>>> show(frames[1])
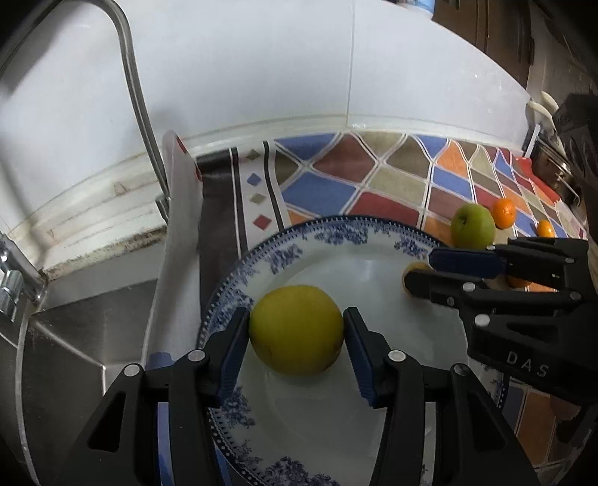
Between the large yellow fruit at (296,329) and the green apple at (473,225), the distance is 177mm.
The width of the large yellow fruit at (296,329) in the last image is 45mm.
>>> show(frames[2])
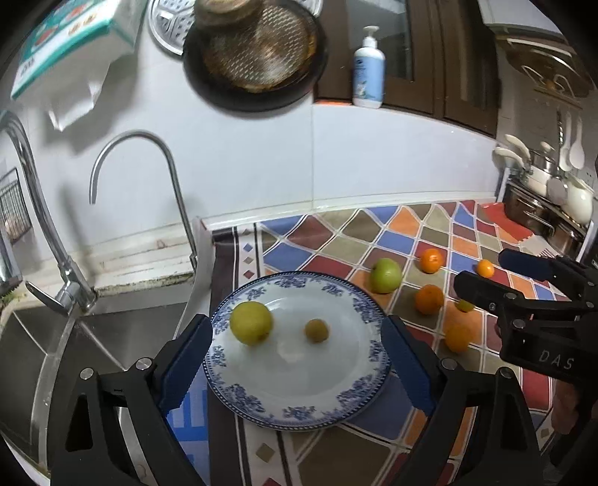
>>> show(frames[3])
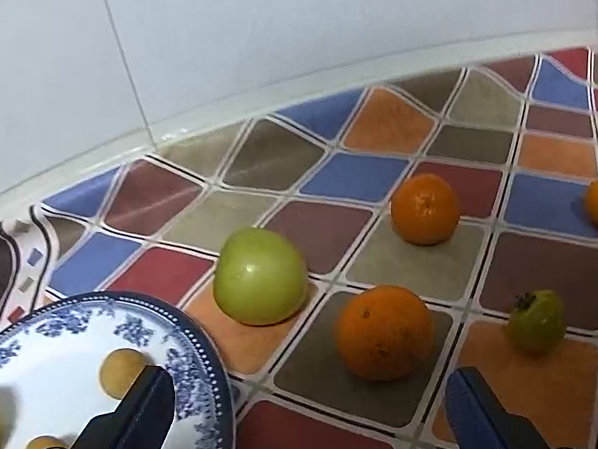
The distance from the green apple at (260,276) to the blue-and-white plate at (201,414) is 70mm.
